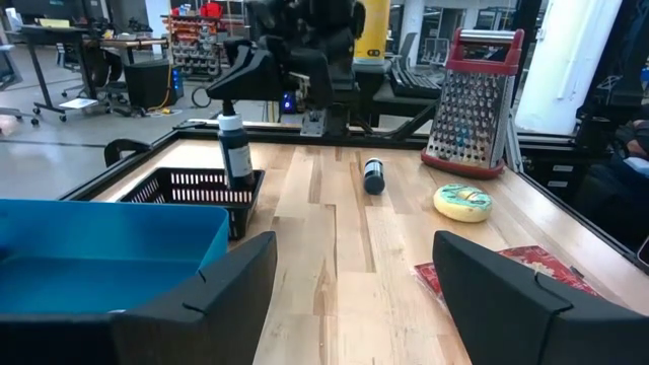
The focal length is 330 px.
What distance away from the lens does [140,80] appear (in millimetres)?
4141

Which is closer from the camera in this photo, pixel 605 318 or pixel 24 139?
pixel 605 318

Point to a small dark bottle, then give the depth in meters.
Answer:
(236, 153), 0.393 meters

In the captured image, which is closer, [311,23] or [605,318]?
[605,318]

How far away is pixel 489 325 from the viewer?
0.252 ft

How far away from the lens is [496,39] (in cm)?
57.3

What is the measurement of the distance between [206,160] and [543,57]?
12.356 ft

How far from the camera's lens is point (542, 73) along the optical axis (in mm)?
3290

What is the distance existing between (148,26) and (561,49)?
4.926 meters

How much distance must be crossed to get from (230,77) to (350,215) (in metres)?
0.242

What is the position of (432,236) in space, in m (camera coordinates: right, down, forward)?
(0.138, 0.067, 0.431)

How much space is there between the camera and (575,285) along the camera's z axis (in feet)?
1.077

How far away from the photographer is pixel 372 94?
40.64 inches

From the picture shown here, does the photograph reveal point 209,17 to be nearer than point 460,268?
No

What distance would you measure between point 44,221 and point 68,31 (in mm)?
4488

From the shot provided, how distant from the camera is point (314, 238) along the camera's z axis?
0.416 metres

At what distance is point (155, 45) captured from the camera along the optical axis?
433.3cm

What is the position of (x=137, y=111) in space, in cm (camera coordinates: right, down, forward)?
(-245.3, -96.9, 421.1)
